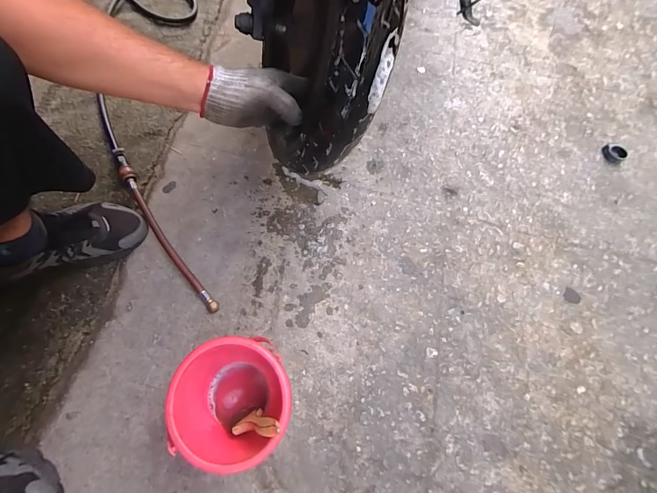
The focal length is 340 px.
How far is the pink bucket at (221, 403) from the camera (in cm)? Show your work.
Endpoints: (227, 336), (227, 475)
Physical size ≈ 18.8 cm
Size in pixels = 475 - 336 = 139 px
Distance from the camera = focal length × physical size / size in pixels = 340 × 18.8 / 139 = 46.0 cm
